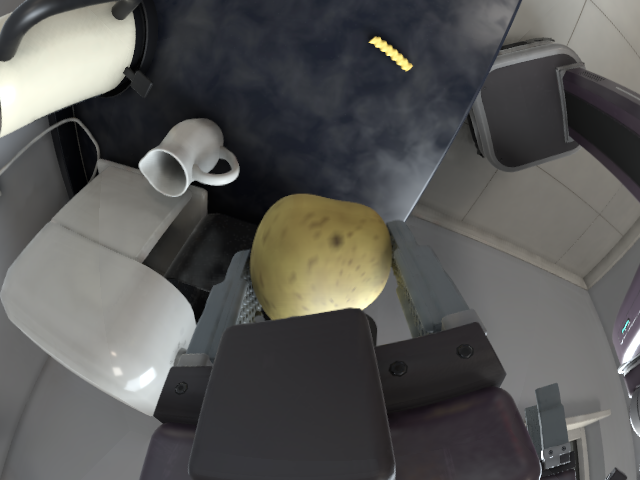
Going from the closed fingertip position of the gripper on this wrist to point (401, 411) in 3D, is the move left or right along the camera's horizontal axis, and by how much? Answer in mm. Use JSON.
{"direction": "right", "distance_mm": 17}

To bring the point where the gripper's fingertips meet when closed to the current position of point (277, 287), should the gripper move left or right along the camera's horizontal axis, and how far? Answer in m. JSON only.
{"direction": "left", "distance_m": 0.019}

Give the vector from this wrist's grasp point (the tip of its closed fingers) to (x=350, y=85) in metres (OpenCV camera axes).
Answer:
(0.032, -0.179, 0.118)

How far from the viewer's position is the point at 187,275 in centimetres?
30.7

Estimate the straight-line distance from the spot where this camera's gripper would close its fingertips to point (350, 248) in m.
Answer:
0.042

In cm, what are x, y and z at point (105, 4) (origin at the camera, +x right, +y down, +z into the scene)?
(-23.1, -25.3, 16.1)

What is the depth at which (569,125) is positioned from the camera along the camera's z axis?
597 mm

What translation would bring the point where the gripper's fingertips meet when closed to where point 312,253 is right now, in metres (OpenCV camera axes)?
(-0.004, -0.004, -0.048)

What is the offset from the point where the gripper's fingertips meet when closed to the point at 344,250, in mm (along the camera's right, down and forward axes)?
(9, -5, -42)

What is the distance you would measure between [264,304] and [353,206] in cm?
6.2

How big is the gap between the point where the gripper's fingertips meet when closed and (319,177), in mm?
225

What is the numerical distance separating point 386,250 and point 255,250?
0.061m

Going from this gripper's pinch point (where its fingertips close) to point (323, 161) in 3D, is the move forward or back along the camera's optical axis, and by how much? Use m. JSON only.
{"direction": "forward", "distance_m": 0.189}

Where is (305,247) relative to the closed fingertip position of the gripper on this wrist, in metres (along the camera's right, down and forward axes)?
(-0.007, -0.006, -0.049)

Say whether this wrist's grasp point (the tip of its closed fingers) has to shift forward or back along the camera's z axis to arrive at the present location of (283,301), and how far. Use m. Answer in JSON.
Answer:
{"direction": "back", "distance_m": 0.039}

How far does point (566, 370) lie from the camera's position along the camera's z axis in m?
0.773

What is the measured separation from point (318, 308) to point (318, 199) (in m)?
0.047

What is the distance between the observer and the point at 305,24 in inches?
9.24

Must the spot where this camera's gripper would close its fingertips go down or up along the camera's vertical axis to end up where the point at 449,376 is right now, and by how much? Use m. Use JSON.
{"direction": "down", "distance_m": 0.023}

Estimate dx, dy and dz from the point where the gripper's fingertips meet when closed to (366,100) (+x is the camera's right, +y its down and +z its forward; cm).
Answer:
(5.1, -16.5, 12.7)
